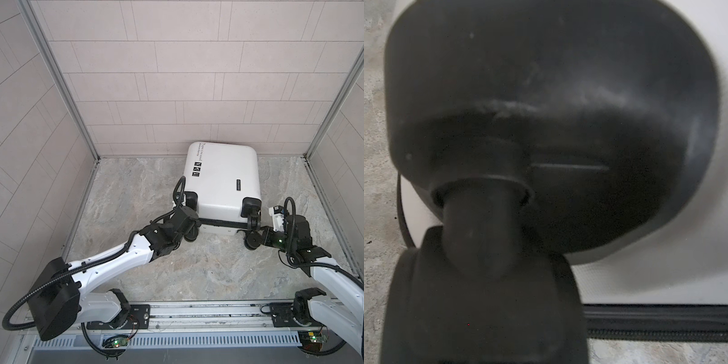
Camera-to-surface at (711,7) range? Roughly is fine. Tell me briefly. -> Close to 73 mm.
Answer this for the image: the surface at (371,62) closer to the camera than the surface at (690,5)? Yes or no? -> no
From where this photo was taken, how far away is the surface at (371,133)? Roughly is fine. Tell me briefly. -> Around 255 mm.
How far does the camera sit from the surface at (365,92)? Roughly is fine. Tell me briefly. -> 268 mm from the camera.
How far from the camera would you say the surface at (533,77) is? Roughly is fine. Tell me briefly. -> I'd say 54 mm.
